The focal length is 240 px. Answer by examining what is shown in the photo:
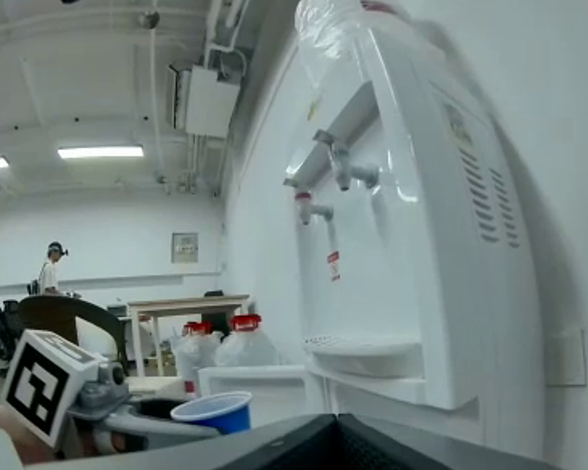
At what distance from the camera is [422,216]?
0.603ft

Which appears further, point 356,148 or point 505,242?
point 356,148

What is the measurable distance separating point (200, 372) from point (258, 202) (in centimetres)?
174.4

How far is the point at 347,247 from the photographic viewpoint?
341mm

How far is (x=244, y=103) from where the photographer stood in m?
2.998

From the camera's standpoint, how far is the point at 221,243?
14.847 feet

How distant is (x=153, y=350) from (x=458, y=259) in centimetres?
456.7

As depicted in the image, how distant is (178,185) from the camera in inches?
181.66

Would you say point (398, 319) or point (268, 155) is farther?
point (268, 155)

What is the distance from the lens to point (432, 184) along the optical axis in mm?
199

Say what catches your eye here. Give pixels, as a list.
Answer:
- cup [211,409]

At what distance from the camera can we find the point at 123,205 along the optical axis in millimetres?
4217

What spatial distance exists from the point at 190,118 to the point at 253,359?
9.792ft

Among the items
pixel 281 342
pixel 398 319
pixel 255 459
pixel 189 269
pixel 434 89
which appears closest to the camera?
pixel 255 459

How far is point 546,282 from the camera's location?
9.62 inches

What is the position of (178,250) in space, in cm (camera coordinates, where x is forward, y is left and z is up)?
(431.8, 208.8, -21.6)

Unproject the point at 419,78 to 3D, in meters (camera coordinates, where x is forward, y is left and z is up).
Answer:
(0.273, -0.149, 0.211)

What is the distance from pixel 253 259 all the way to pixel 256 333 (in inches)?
49.78
